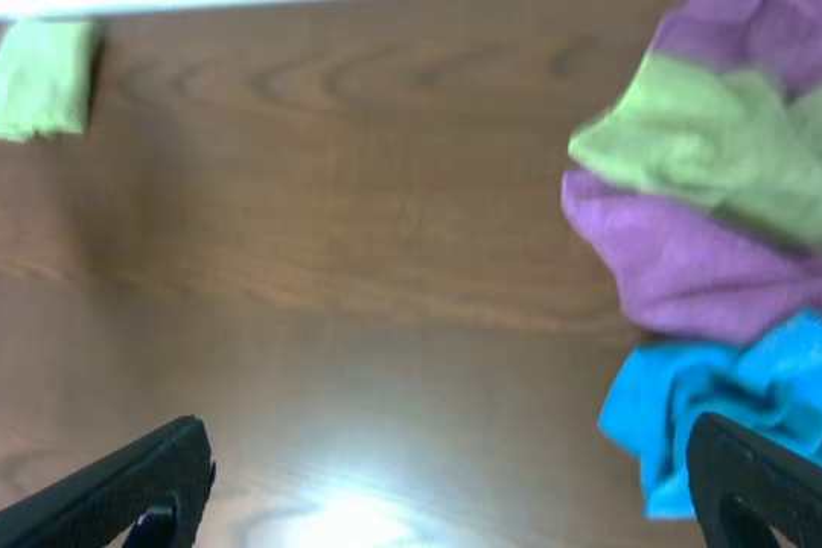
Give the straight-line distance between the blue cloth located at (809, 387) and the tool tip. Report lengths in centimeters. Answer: 35.8 cm
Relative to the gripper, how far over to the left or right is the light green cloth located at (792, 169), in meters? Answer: 0.254 m right
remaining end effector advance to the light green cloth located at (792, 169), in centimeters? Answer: 28.6 cm
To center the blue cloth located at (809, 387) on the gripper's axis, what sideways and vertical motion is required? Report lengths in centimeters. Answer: 25.5 cm right, 14.4 cm down
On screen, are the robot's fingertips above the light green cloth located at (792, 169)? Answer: no
